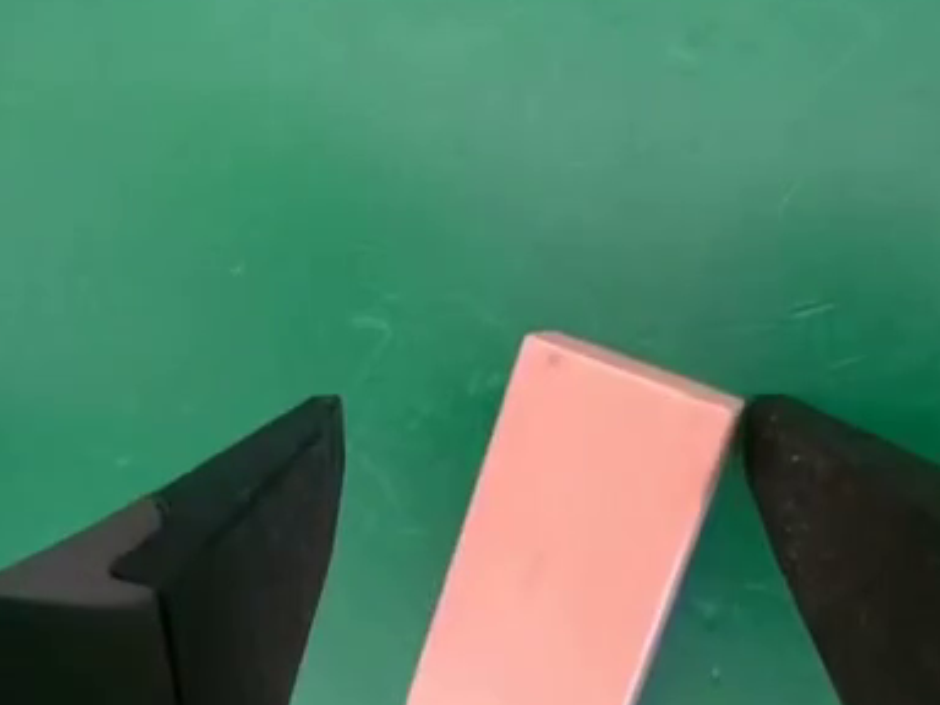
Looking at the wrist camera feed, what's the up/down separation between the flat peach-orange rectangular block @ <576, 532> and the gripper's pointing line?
Jog 0.013 m down.
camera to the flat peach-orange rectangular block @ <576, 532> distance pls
The depth is 0.107 m.
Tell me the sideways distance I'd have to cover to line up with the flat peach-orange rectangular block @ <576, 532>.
I'd say 0.004 m to the right.
